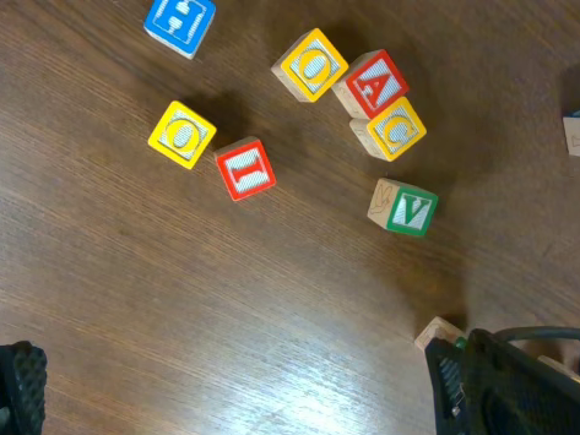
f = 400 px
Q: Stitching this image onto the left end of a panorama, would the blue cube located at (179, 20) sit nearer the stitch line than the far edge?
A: No
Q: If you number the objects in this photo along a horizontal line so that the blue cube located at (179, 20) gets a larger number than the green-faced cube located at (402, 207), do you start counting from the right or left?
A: Right
